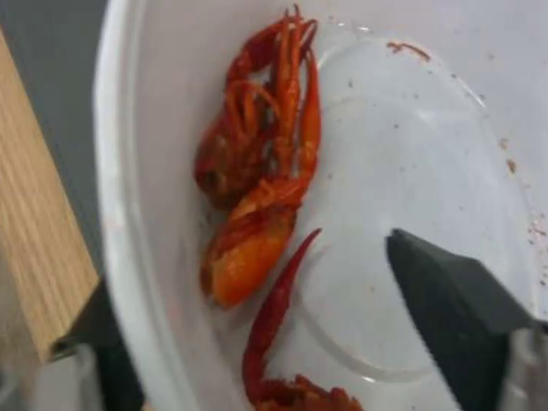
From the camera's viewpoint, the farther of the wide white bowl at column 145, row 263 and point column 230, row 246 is point column 230, row 246.
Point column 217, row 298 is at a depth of 14.1 centimetres.
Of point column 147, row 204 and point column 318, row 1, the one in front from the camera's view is point column 147, row 204.
